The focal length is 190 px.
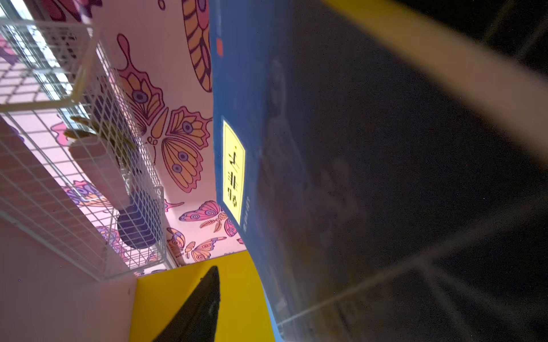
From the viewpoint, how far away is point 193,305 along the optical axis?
0.069 metres

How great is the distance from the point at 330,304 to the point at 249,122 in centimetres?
8.6

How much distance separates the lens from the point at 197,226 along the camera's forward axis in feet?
1.982

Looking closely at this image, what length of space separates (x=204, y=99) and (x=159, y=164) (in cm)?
17.0

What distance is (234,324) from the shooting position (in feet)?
1.232

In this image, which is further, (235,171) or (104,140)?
(104,140)

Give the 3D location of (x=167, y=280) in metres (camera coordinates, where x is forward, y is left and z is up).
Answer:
(0.408, 0.214, -0.226)

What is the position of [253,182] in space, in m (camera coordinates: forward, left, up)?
(0.119, 0.009, -0.009)

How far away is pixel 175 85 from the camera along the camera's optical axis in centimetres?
30.5

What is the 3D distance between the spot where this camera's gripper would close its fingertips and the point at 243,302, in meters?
0.378

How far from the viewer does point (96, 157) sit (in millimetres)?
160

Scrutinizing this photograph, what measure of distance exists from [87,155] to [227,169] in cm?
11.8

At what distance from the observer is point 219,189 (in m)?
0.185

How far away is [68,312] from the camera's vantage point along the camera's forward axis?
0.216 metres

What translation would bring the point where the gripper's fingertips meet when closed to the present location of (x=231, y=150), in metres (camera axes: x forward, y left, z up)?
(0.036, 0.024, 0.061)

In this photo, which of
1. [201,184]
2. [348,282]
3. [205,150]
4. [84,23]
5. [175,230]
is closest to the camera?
[348,282]

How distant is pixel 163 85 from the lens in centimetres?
30.0

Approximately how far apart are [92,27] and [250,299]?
48.3 centimetres

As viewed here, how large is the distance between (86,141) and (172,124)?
201mm

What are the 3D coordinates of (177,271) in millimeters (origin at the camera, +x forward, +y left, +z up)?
(423, 201, -216)

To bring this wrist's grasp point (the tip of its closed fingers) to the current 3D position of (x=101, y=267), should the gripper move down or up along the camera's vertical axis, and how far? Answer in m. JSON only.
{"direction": "down", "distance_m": 0.087}

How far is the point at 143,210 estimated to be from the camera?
0.264 m

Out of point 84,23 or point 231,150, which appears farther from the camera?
point 84,23

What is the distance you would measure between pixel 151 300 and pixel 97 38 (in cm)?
41.9

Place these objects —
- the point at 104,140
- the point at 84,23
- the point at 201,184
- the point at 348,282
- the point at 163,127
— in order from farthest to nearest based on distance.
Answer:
the point at 201,184 → the point at 163,127 → the point at 84,23 → the point at 104,140 → the point at 348,282

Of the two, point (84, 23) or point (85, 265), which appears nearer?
point (84, 23)

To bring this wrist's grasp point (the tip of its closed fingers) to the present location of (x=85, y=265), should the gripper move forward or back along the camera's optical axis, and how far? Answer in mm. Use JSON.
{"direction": "forward", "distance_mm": 157}
